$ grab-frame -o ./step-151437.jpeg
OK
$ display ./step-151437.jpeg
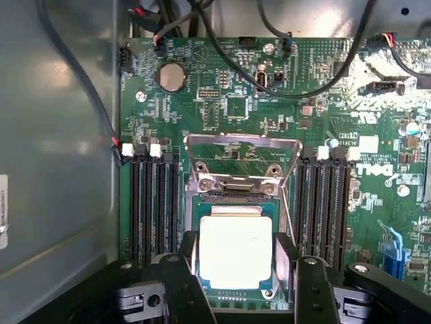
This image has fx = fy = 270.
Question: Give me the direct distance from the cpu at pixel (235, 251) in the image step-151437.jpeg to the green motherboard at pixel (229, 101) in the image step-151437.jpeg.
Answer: approx. 11.0 cm

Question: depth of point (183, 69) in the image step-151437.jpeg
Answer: approx. 19.5 cm

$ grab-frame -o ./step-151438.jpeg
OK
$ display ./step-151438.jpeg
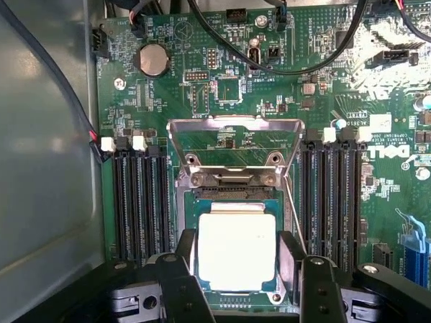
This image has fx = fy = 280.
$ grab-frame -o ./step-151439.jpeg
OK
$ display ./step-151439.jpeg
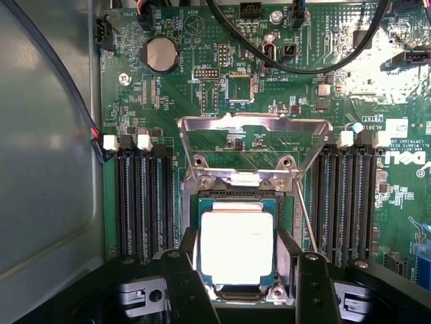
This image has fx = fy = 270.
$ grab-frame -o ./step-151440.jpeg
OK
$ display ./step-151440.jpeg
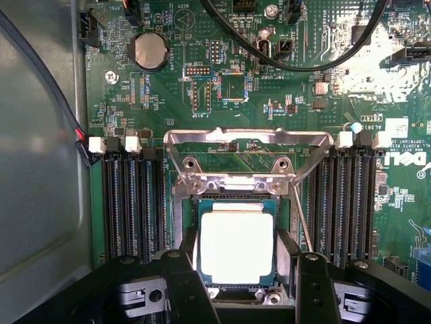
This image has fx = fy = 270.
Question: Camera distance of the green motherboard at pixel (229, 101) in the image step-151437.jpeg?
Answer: approx. 19.8 cm

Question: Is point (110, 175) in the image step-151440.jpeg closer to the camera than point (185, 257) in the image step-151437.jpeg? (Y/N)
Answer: N

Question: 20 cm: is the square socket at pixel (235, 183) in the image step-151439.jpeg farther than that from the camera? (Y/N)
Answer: N

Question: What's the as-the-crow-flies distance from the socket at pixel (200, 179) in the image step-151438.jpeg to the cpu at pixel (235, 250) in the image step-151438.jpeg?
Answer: approx. 5.7 cm

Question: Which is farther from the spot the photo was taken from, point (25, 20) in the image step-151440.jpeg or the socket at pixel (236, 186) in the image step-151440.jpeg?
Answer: the socket at pixel (236, 186) in the image step-151440.jpeg

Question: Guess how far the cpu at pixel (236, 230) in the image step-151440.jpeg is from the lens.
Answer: approx. 15.4 cm

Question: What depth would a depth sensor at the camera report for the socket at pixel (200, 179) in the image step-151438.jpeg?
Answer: approx. 18.5 cm

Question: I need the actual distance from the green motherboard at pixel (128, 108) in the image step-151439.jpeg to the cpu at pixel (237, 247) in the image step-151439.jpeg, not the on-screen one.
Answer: approx. 10.9 cm

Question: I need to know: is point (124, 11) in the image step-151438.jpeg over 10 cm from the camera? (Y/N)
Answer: Y

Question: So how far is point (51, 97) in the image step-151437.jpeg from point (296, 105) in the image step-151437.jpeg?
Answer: approx. 15.5 cm

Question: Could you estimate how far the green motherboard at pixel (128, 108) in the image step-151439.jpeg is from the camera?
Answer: approx. 17.1 cm

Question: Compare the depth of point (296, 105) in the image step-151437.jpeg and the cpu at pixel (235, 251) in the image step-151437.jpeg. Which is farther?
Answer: point (296, 105) in the image step-151437.jpeg

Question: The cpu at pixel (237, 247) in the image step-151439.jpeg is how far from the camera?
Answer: approx. 14.3 cm

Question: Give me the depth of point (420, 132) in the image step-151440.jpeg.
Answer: approx. 15.6 cm

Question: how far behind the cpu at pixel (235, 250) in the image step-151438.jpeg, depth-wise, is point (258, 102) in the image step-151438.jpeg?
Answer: approx. 4.4 cm

